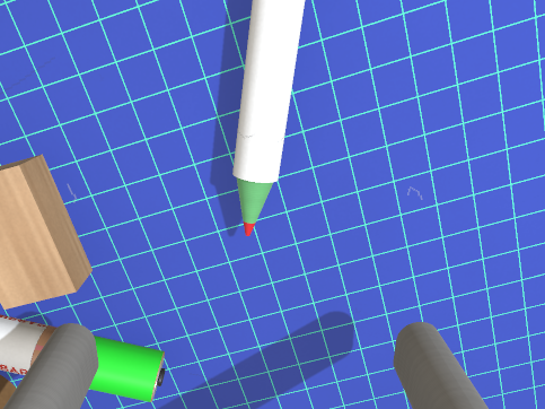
- measured distance the spot at pixel [432, 154] to the block at [19, 232] (centimeters): 10
- the spot at pixel [535, 254] z distance from camera (centimeters): 13
- estimated 3D distance, the spot at pixel [243, 123] to the battery at [28, 337] (centimeters): 8
